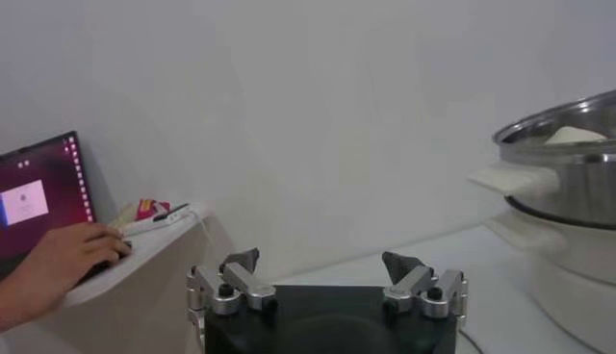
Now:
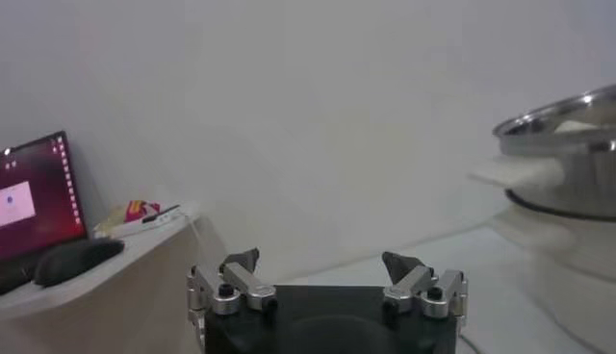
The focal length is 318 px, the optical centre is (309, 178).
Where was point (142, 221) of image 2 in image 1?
[153, 220]
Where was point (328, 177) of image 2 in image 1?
[333, 176]
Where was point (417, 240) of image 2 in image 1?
[418, 238]
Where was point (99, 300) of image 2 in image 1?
[110, 295]
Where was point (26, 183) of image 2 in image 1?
[39, 181]
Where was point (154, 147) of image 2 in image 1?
[163, 147]
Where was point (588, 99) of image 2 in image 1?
[585, 105]
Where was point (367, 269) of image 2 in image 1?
[368, 267]
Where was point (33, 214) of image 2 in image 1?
[46, 211]
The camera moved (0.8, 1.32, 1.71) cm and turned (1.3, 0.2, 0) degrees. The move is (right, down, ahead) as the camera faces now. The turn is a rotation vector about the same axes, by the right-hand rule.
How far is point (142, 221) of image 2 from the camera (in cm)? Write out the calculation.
In image 1: (153, 220)
Lens distortion: small
Without the rotation = (153, 220) rotated by (-1.3, -0.2, 0) degrees = (151, 227)
Shift in x = 151 − 142 = 9 px, too small to triangulate
Depth by eye ≈ 57.1 cm
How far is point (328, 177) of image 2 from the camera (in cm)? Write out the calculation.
In image 1: (333, 176)
Lens distortion: small
Without the rotation = (333, 176) rotated by (-1.3, -0.2, 0) degrees = (332, 183)
Shift in y = 183 − 177 = 6 px, too small to triangulate
Depth by eye ≈ 63.8 cm
